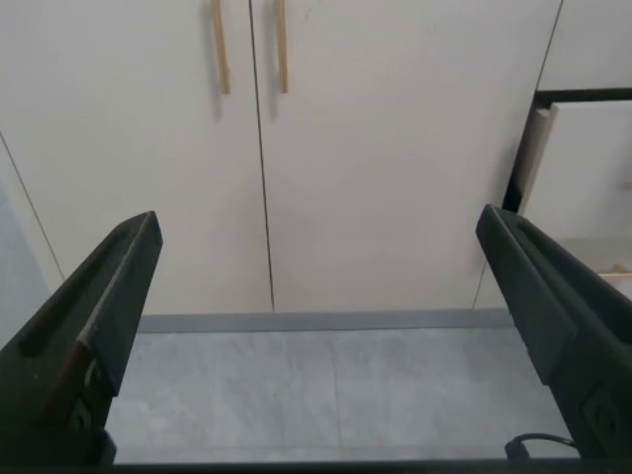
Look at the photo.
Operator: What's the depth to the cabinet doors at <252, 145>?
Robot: 679 mm.
